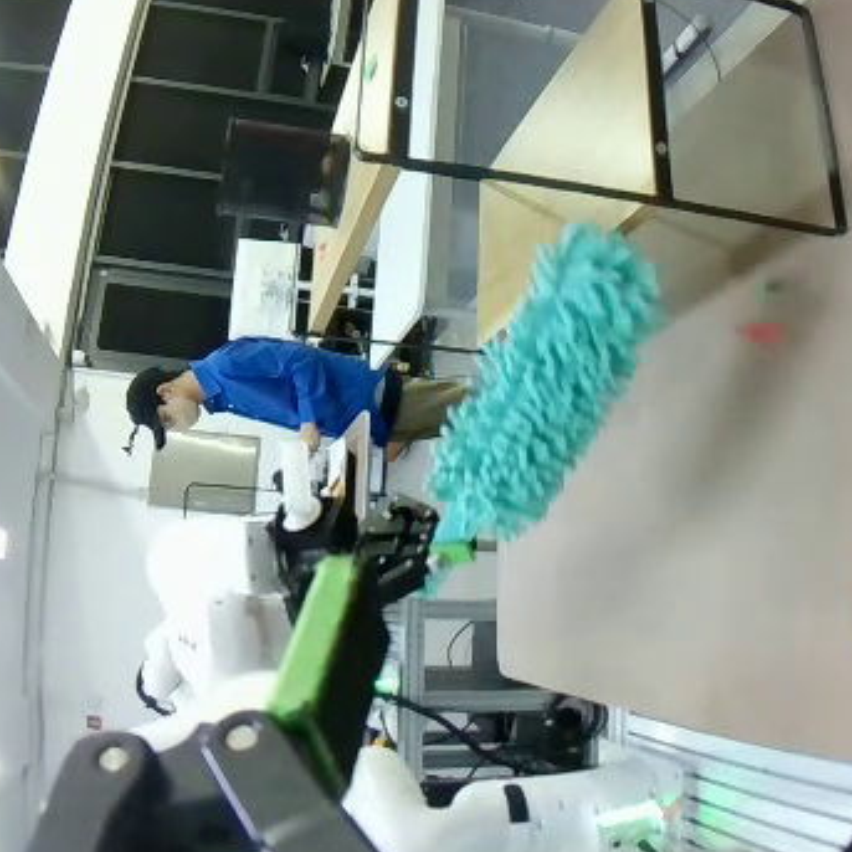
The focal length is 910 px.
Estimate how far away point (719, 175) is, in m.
0.80
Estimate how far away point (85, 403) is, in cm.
511.6
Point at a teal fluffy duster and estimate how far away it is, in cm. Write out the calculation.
Location: (562, 363)
Opposite edges: (483, 363), (598, 426)
Size in pixels = sqrt((598 - 483)^2 + (426 - 363)^2) = 131 px
True size ≈ 9.1 cm
Depth = focal length * true size / size in pixels = 910 * 9.1 / 131 = 63.2 cm
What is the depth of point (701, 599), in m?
0.74
